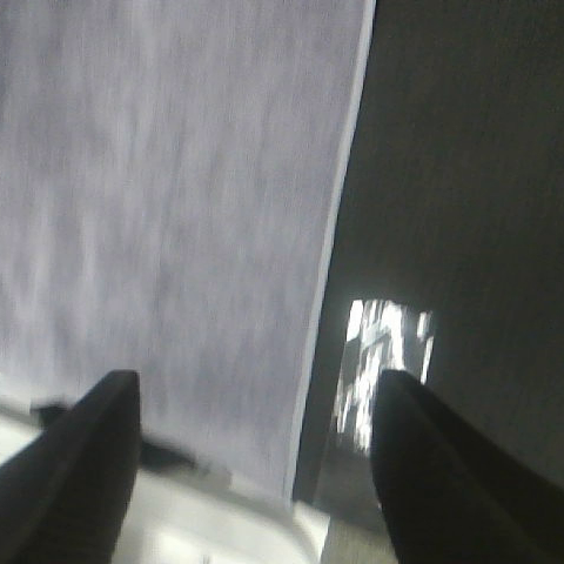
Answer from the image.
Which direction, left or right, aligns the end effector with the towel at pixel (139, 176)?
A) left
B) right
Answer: A)
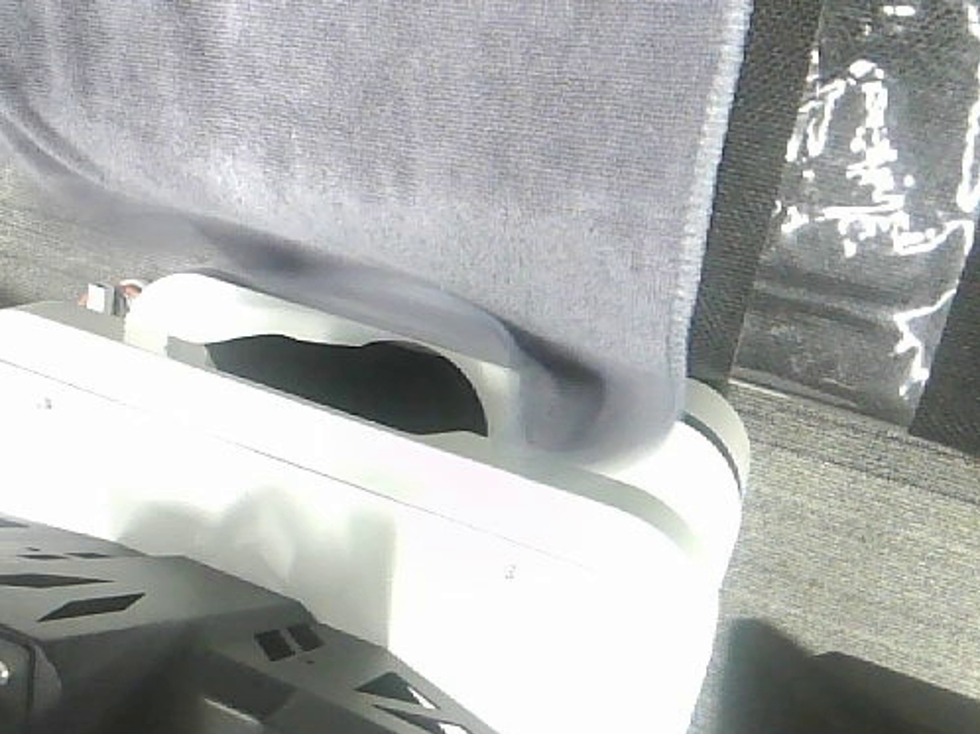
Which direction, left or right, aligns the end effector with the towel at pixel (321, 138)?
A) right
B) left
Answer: B)
